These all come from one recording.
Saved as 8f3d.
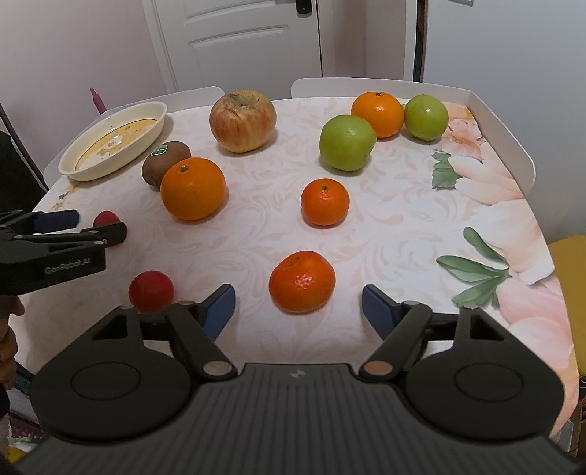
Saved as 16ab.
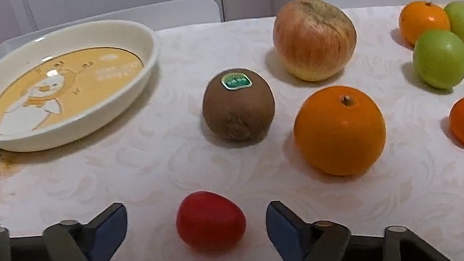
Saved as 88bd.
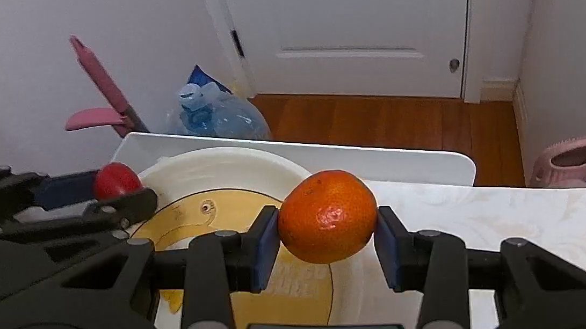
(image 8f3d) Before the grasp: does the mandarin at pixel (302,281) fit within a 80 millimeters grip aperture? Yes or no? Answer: yes
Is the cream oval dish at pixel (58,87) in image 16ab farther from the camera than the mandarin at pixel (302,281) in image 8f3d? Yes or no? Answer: yes
